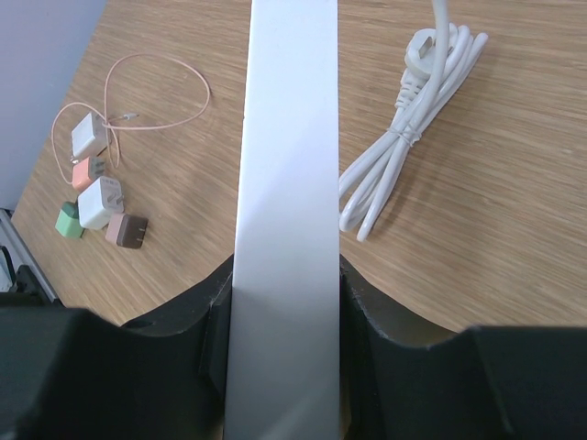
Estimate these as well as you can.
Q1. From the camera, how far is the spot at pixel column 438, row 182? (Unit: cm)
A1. Depth: 27.5 centimetres.

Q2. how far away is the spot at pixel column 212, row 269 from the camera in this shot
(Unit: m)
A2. Roughly 0.384 metres.

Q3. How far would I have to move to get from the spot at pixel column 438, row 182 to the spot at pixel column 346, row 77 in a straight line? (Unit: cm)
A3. Roughly 13.9 centimetres.

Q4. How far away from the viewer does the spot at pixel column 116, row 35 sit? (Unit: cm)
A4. Its depth is about 61.2 centimetres.

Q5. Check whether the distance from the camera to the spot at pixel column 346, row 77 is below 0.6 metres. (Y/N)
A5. Y.

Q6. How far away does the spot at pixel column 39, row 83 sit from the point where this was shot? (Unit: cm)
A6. Somewhere near 68.5 centimetres.

